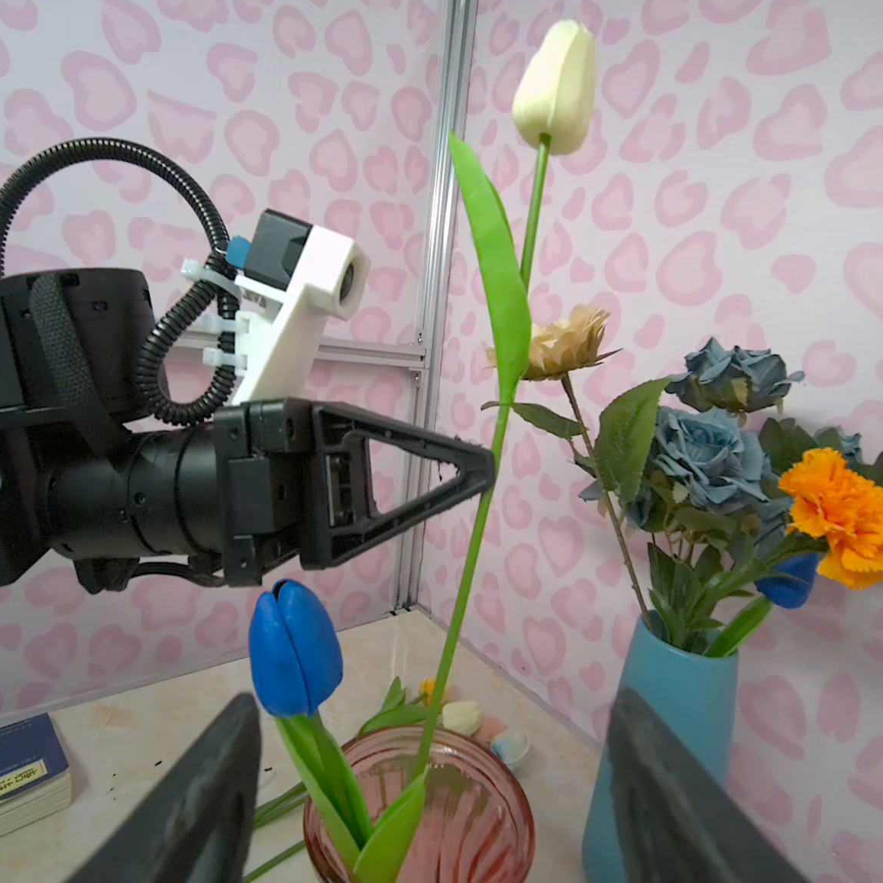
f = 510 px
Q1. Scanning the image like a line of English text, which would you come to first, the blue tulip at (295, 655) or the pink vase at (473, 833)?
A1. the blue tulip

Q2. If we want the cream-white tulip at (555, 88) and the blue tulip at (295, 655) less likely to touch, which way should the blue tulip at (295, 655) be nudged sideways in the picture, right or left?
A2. left

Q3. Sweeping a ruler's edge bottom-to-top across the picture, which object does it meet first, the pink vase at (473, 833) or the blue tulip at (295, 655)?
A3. the pink vase

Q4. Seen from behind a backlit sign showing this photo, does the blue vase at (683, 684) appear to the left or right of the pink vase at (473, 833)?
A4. left

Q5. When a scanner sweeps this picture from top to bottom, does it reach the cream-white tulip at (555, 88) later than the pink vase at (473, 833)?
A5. no

